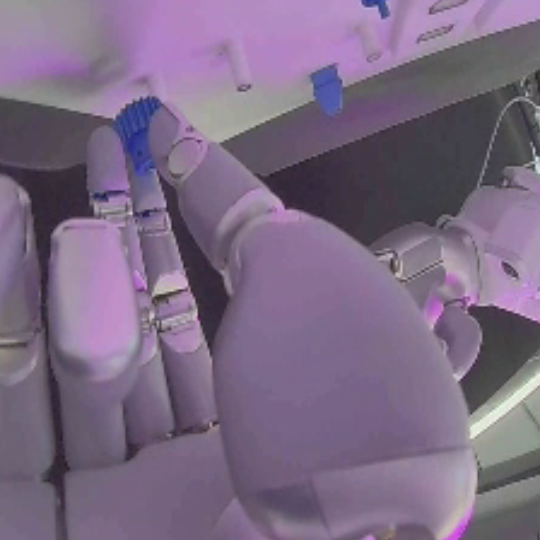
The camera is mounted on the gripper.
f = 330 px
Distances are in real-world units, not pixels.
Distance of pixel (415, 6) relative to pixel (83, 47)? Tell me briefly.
roughly 15.3 cm
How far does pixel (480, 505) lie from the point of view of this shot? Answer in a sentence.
It's 240.1 cm away.
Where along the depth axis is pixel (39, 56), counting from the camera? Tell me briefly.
Depth: 8.9 cm.
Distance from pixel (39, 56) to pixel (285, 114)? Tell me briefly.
Approximately 23.7 cm.
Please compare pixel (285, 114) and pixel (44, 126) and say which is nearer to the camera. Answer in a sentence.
Pixel (44, 126) is closer to the camera.
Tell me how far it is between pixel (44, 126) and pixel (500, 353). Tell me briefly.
Around 167.5 cm, point to point.
